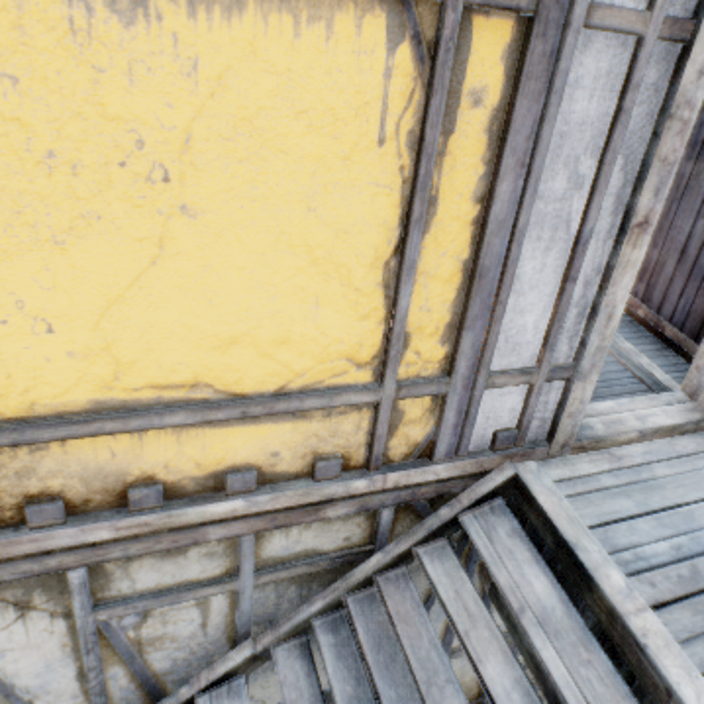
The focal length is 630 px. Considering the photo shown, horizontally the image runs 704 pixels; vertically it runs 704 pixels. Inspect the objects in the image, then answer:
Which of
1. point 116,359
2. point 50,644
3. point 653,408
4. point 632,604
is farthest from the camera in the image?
point 653,408

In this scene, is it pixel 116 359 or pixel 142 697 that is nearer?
pixel 116 359

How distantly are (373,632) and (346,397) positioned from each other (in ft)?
4.46

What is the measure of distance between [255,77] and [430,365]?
1.57m

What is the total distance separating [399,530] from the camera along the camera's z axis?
3.74 meters

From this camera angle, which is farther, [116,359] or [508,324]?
[508,324]

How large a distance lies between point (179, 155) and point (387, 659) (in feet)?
8.64

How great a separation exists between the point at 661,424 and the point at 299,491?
2.46 m

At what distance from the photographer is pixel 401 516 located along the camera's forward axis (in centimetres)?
367

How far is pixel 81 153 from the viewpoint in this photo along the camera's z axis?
2148 millimetres

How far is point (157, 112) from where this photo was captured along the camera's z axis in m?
2.14

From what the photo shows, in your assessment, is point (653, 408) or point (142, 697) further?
point (653, 408)

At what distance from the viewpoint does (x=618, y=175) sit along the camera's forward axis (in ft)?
9.28

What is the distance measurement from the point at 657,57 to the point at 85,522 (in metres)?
3.24

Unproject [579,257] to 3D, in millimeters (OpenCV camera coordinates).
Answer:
(1136, -467, 2988)

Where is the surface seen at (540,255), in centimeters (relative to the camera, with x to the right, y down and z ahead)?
(93, -47, 295)

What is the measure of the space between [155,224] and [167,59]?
0.56 meters

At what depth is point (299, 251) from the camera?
2571 millimetres

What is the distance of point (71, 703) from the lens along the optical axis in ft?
12.0

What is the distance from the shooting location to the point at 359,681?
3.34 meters

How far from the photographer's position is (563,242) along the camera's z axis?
2.95 m

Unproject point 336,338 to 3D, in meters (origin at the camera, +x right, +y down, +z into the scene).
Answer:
(-0.05, -0.06, 2.86)

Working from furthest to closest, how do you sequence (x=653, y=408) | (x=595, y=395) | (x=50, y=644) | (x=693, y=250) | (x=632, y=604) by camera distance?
(x=693, y=250) > (x=595, y=395) > (x=653, y=408) > (x=50, y=644) > (x=632, y=604)
